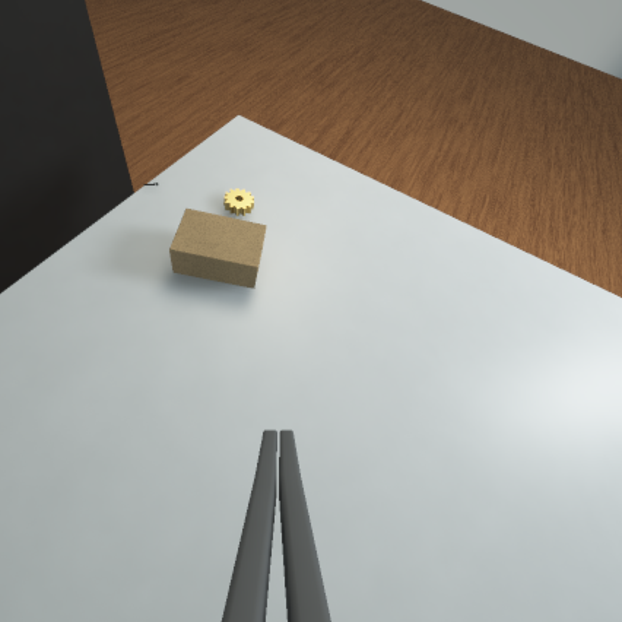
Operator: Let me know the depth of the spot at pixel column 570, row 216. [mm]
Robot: approximately 1932 millimeters
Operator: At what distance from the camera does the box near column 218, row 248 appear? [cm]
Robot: approximately 37.2 centimeters
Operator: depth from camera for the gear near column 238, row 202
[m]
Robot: approximately 0.462 meters
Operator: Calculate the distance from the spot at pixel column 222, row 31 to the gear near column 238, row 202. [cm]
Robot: approximately 252.2 centimeters
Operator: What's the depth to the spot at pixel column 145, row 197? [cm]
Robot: approximately 44.1 centimeters
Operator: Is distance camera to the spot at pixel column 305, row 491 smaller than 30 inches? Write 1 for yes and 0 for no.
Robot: 1
